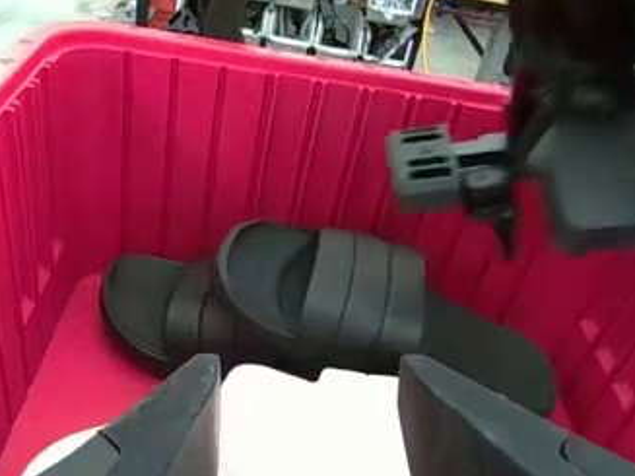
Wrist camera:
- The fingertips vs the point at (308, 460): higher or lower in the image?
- Higher
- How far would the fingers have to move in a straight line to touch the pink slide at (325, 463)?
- Around 21 cm
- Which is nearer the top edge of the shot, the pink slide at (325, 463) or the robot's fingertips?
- The robot's fingertips
